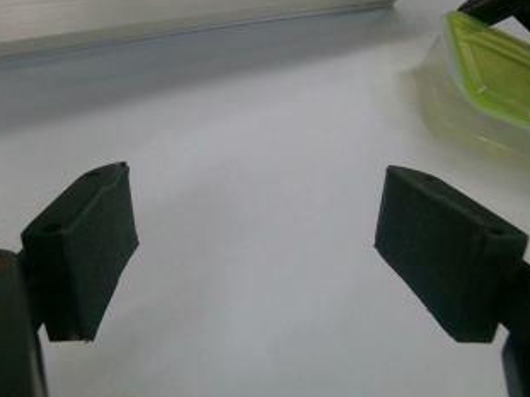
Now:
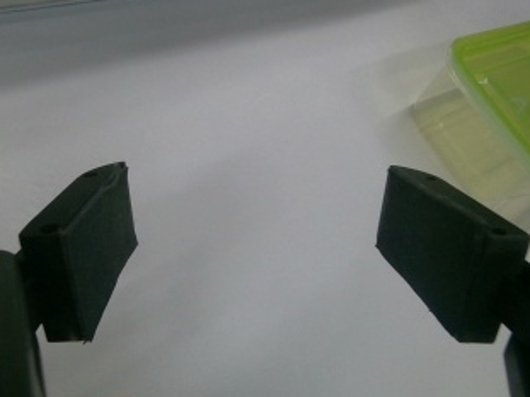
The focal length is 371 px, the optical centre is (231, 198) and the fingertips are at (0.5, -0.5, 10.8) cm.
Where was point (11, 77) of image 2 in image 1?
[34, 115]
